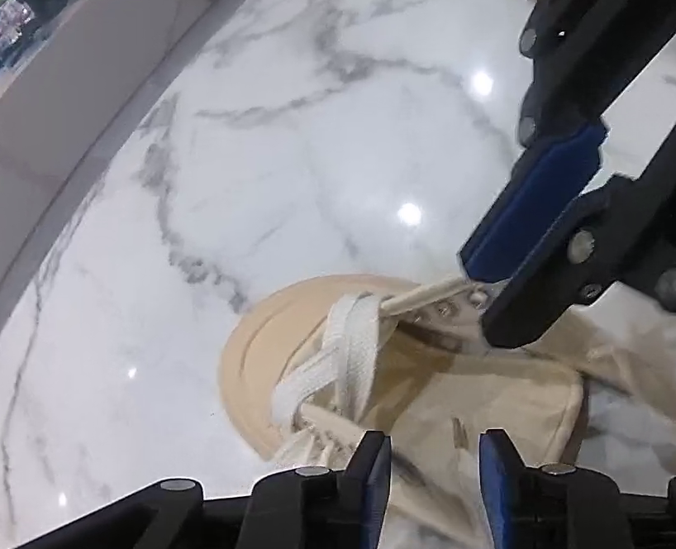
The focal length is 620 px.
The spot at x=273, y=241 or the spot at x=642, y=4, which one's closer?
It's the spot at x=642, y=4.
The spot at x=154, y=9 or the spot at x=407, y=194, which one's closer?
It's the spot at x=407, y=194.
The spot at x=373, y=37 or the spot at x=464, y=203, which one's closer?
It's the spot at x=464, y=203.
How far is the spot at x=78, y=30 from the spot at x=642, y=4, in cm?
Somewhere around 164.6 cm.
